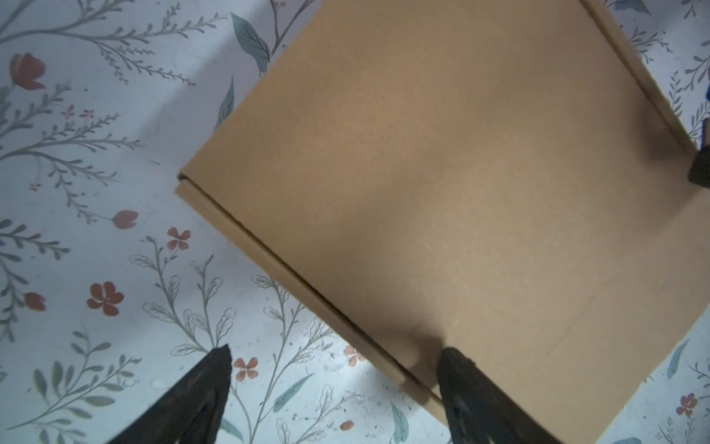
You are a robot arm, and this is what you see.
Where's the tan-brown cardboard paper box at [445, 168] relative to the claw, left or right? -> right
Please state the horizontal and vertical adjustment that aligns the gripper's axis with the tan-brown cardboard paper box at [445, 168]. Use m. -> 0.041 right, 0.061 up
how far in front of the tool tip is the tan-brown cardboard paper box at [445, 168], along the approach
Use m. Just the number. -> 0.031
